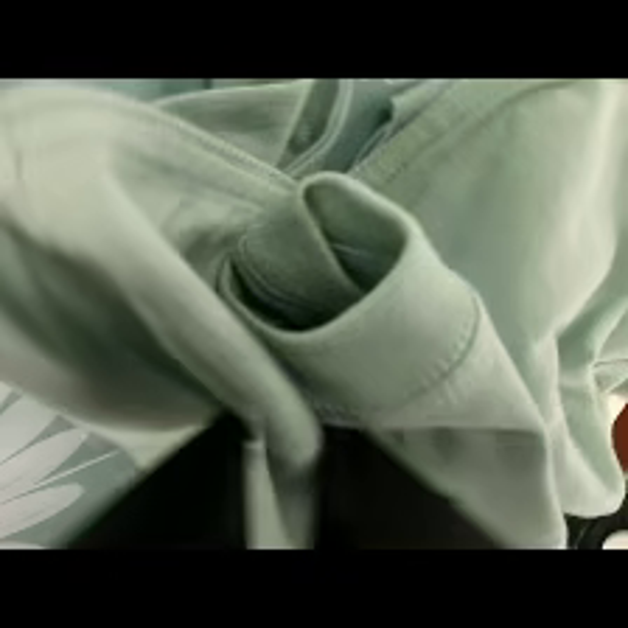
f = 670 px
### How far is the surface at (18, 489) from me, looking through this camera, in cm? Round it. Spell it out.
Eighteen centimetres

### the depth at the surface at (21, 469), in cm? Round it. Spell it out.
Eighteen centimetres

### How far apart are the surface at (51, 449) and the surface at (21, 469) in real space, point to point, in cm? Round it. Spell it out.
One centimetre

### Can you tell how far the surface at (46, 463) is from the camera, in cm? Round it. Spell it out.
Eighteen centimetres

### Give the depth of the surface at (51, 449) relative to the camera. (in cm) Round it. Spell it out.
Eighteen centimetres

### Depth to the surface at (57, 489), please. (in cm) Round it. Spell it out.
Nineteen centimetres

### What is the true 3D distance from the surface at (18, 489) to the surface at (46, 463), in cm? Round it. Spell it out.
One centimetre

